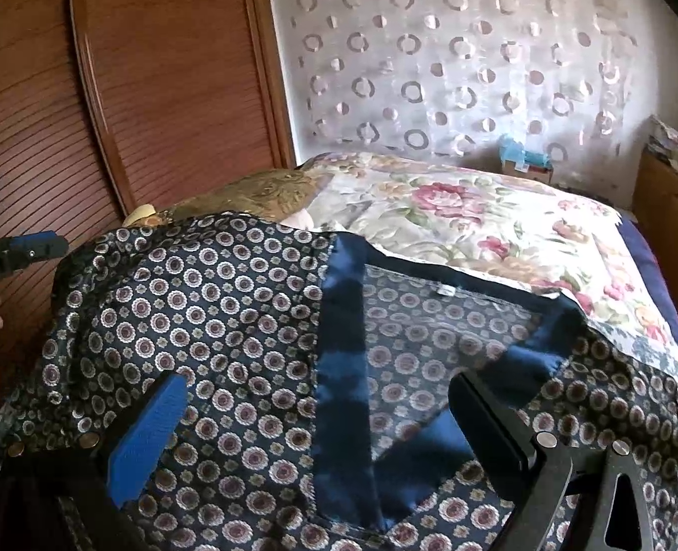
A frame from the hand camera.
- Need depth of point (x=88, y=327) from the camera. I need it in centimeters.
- roughly 20 cm
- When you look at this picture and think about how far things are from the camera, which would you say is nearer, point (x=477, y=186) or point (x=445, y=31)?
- point (x=477, y=186)
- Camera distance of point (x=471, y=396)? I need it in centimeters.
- roughly 9 cm
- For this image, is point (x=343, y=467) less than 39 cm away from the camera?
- yes
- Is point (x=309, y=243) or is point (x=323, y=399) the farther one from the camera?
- point (x=309, y=243)
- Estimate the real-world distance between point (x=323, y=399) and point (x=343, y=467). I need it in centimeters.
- roughly 5 cm
